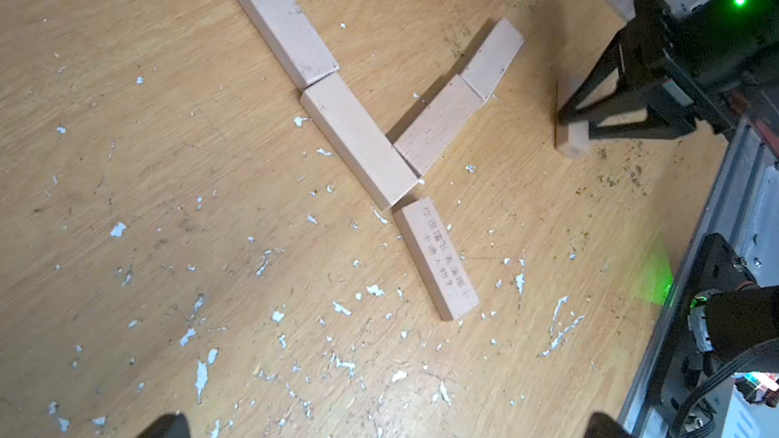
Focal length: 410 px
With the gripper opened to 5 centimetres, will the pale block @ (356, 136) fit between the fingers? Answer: yes
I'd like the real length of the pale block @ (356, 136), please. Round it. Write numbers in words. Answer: nine centimetres
